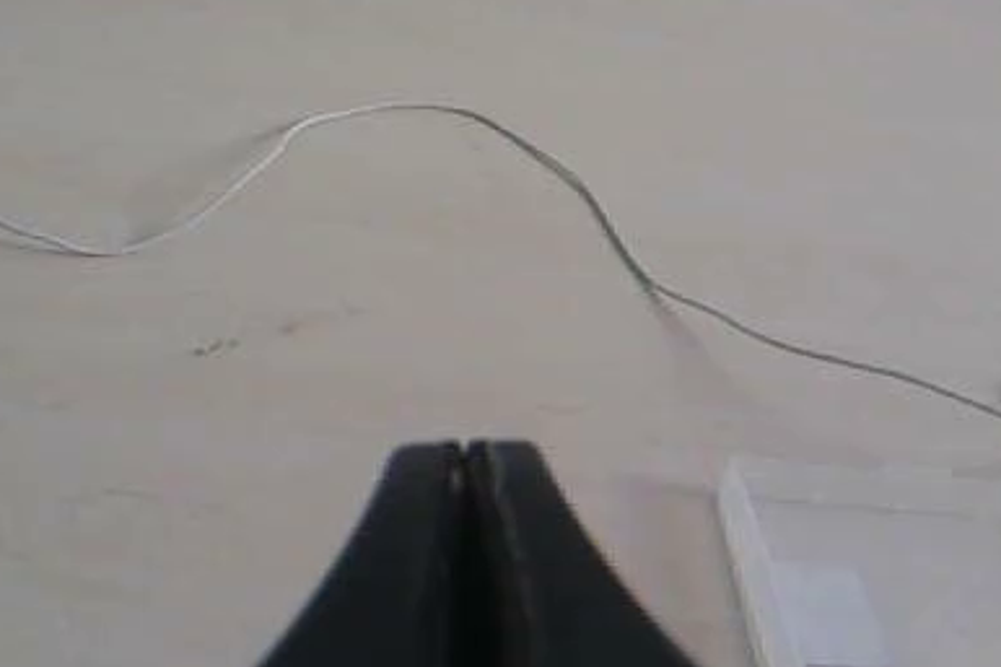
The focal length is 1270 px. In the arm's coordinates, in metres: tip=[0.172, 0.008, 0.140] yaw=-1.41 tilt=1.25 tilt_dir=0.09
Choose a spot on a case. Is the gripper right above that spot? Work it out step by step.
Case: pixel (973, 631)
Where the gripper would land: below the image
Gap right in the image ≈ 0.178 m
Gap up in the image ≈ 0.121 m
Image right, in the arm's axes = (cos(yaw), sin(yaw)) = (cos(-1.41), sin(-1.41)) = (0.160, -0.987)
Image up, in the arm's axes = (-sin(yaw), cos(yaw)) = (0.987, 0.160)
Move = gap right × image right + gap up × image up = 0.178 × (0.160, -0.987) + 0.121 × (0.987, 0.160) = (0.148, -0.156) m
New position = tip + move = (0.172, 0.008) + (0.148, -0.156) = (0.320, -0.148) m
Distance to move = √(0.148² + (-0.156)²) = 0.215 m
Lined up (within 0.02 m)? 0.215 ≥ 0.02, so no
